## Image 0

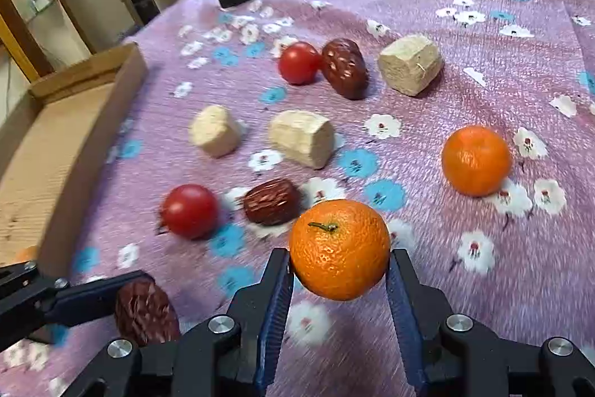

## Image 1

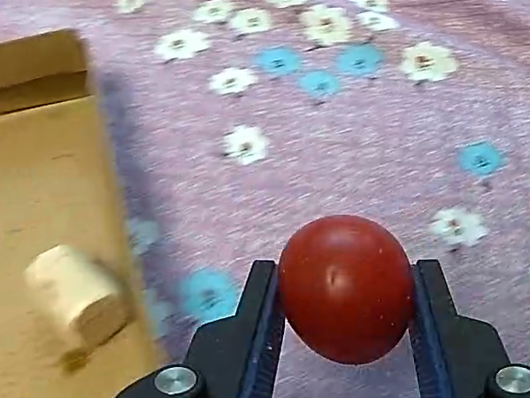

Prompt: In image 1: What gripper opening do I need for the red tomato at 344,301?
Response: The width across the red tomato at 344,301 works out to 2.8cm.

